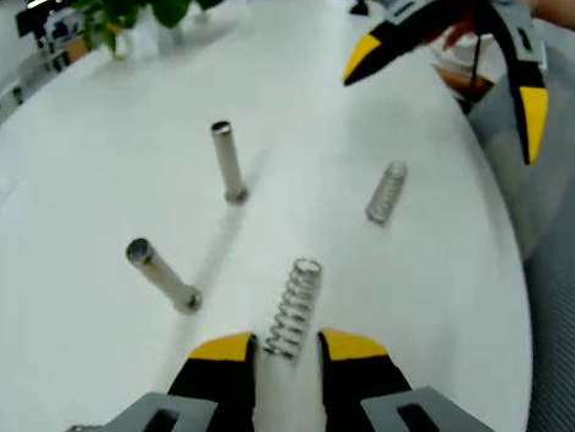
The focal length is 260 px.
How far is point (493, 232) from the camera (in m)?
0.15
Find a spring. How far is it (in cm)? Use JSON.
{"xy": [293, 305], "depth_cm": 13.0}
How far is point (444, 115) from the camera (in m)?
0.25
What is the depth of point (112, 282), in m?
0.14
